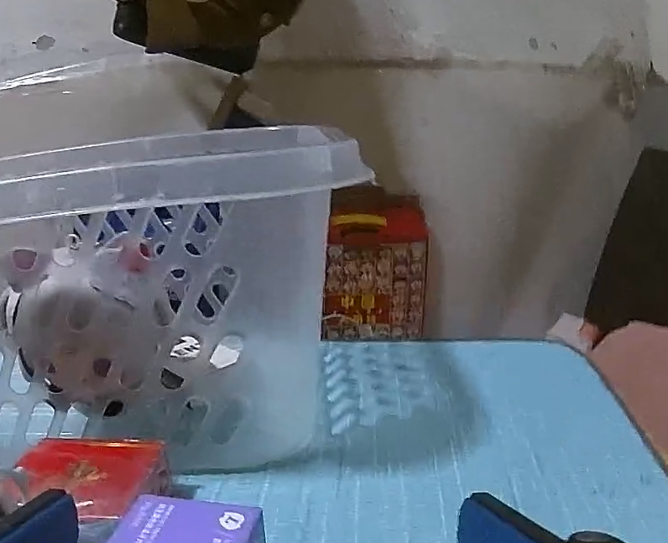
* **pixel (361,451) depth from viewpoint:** 24.8 centimetres
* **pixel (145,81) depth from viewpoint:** 98.6 centimetres
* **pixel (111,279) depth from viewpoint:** 19.5 centimetres
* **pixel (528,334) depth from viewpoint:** 123.3 centimetres
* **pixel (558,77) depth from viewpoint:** 110.9 centimetres
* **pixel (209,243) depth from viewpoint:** 19.4 centimetres
